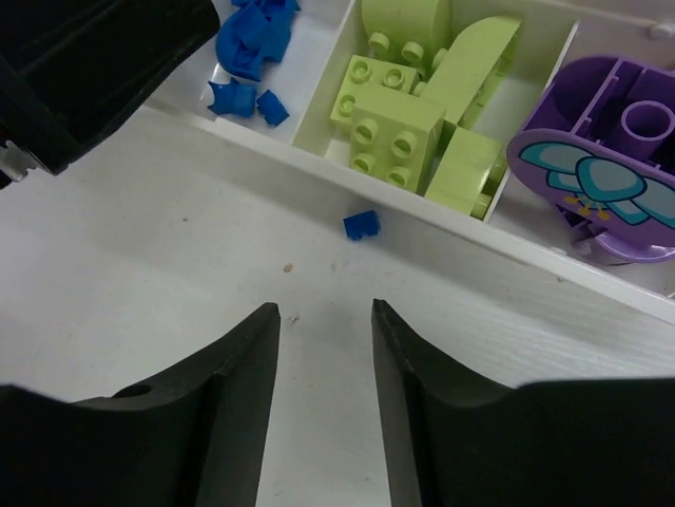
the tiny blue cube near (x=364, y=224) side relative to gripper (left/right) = right
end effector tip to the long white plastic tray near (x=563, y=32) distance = 13.7 cm
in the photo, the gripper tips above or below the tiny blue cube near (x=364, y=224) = below
